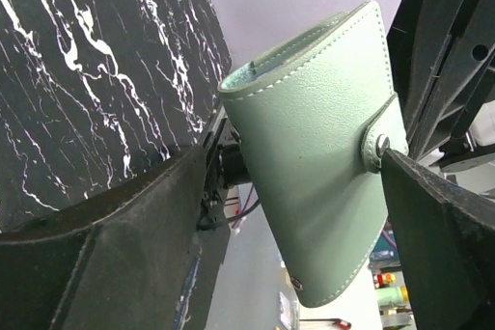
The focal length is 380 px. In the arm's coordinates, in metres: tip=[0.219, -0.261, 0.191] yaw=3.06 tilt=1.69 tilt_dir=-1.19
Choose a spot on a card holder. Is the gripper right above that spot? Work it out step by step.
Card holder: at (314, 110)
Spot straight below the gripper: (292, 155)
Error right in the picture ≈ -0.023 m (measured parallel to the ground, though from here the point appears right of the landing spot)
Error up in the picture ≈ -0.016 m (measured parallel to the ground, though from here the point appears above the landing spot)
Picture right, in the arm's axes = (cos(yaw), sin(yaw)) = (cos(3.06), sin(3.06)) = (-0.997, 0.082)
Picture up, in the arm's axes = (-sin(yaw), cos(yaw)) = (-0.082, -0.997)
Move = error right * picture right + error up * picture up = -0.023 * (-0.997, 0.082) + (-0.016) * (-0.082, -0.997) = (0.024, 0.014) m
Target = tip + move = (0.219, -0.261) + (0.024, 0.014) = (0.243, -0.247) m
Distance to move = sqrt(0.024^2 + 0.014^2) = 0.028 m
Lined up (within 0.02 m)? 0.028 >= 0.02, so no
